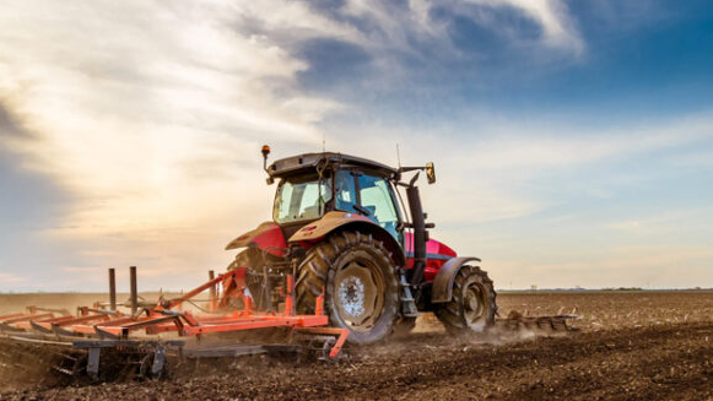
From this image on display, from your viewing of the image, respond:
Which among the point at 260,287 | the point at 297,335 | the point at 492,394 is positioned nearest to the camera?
the point at 492,394

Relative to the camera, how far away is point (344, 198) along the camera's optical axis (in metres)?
8.24

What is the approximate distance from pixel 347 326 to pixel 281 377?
1.89 metres

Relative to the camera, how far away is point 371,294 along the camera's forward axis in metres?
7.98

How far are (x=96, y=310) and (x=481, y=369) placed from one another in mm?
4707

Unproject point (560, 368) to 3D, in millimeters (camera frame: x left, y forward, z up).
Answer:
(-2199, 6431, -1820)

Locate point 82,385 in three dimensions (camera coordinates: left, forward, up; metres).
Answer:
(2.38, 5.17, -1.62)

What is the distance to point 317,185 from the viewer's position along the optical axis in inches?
334

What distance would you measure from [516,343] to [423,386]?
3628 millimetres

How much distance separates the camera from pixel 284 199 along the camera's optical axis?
8826mm

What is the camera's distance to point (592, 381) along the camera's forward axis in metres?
5.73

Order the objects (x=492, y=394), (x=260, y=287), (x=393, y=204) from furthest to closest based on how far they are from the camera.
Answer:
(x=393, y=204), (x=260, y=287), (x=492, y=394)

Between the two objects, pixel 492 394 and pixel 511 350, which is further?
pixel 511 350

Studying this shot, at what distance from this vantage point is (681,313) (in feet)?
52.3

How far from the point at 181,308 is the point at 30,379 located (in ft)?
7.50

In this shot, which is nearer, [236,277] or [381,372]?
[381,372]

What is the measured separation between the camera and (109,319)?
689 centimetres

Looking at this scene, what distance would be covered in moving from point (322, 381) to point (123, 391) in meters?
1.70

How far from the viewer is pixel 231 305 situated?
8108 mm

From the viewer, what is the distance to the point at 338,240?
23.9ft

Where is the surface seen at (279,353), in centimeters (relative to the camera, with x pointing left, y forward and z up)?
(81, 625, -162)

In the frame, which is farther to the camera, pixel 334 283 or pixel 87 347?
pixel 334 283

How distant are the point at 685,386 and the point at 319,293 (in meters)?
3.84
